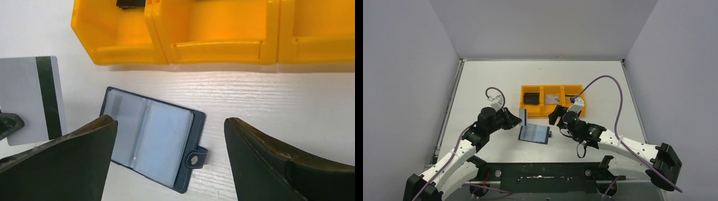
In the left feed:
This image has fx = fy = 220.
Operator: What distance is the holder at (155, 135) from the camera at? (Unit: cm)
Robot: 29.0 cm.
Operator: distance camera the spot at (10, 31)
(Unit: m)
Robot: 0.466 m.
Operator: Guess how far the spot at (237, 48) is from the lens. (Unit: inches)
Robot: 8.8 in.
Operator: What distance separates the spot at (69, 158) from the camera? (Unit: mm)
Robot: 84 mm.
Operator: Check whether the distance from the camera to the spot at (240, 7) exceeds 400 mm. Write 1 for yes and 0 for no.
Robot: 0
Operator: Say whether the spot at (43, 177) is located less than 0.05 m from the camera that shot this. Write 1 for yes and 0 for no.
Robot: 0
